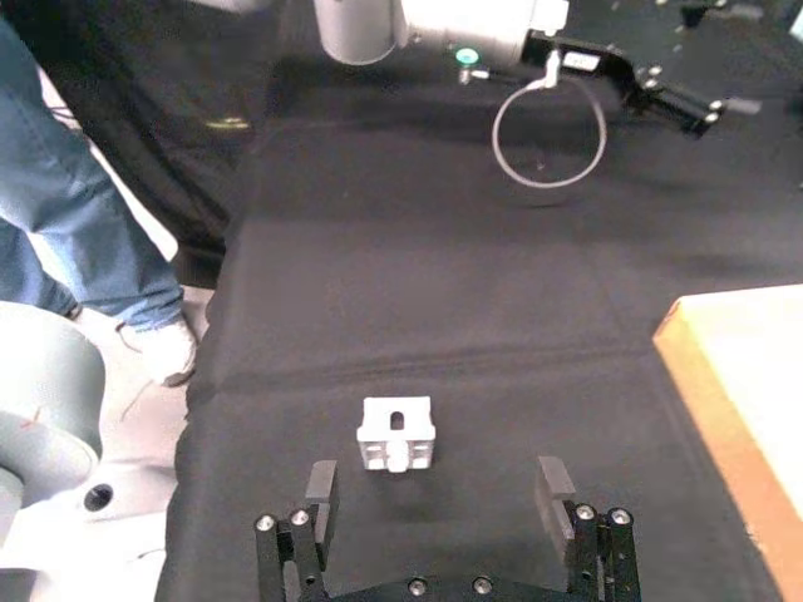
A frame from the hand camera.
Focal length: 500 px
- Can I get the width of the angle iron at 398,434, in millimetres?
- about 35 millimetres
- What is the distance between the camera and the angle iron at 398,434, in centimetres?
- about 22.6 centimetres
